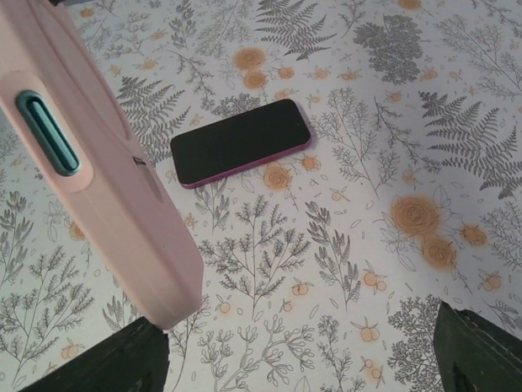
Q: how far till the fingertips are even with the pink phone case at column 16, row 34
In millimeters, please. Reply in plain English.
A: It's 8 mm.
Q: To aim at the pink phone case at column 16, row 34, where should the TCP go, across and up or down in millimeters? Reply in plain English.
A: 61 mm to the left and 72 mm up in the end effector's frame.
